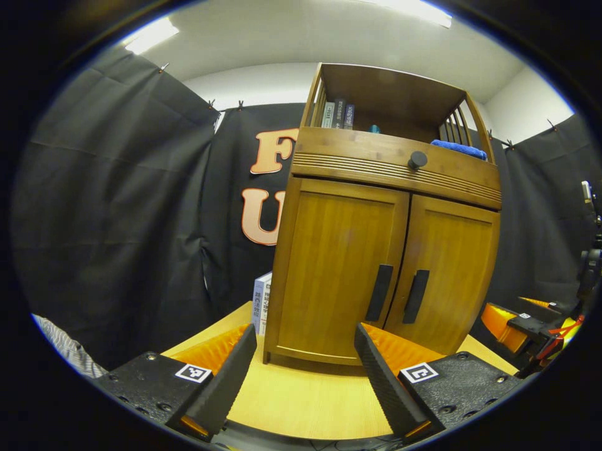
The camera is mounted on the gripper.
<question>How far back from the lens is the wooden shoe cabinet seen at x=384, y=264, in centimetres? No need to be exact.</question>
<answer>Close to 40 centimetres.</answer>
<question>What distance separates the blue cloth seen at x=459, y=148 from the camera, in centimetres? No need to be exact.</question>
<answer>Depth: 39 centimetres.</answer>
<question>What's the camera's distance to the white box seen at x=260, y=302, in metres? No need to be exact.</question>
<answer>The depth is 0.71 metres.</answer>
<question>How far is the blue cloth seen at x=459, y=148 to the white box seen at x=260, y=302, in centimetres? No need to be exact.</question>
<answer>That's roughly 89 centimetres.</answer>
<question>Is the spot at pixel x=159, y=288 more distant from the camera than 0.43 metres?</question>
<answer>yes</answer>
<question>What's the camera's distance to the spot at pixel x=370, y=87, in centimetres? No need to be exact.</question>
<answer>Estimated at 59 centimetres.</answer>
